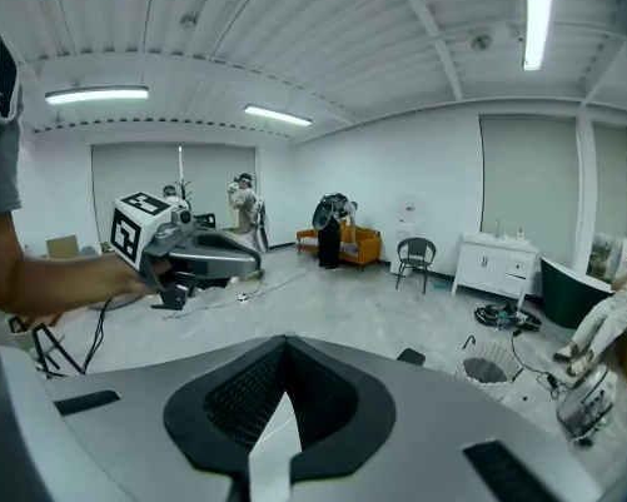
Between the dark chair at (418, 256) and the orange sofa at (357, 243), the one more in the foreground is the dark chair.
Between the spot at pixel (290, 208) and the spot at pixel (204, 120), the one more in the foreground is the spot at pixel (204, 120).
Between the spot at pixel (363, 84) and the spot at pixel (339, 261), the one more in the foreground is the spot at pixel (363, 84).
Between the spot at pixel (446, 174) and the spot at pixel (262, 120), the one more in the foreground is the spot at pixel (446, 174).
The estimated distance from the dark chair at (418, 256) to the orange sofa at (357, 243) is 1.07 m.
The spot at pixel (290, 208) and the spot at pixel (339, 261) are 1.95 m apart.
Measured in 3D, the distance from the spot at pixel (352, 292) to the spot at pixel (446, 174) is 2.28 m.
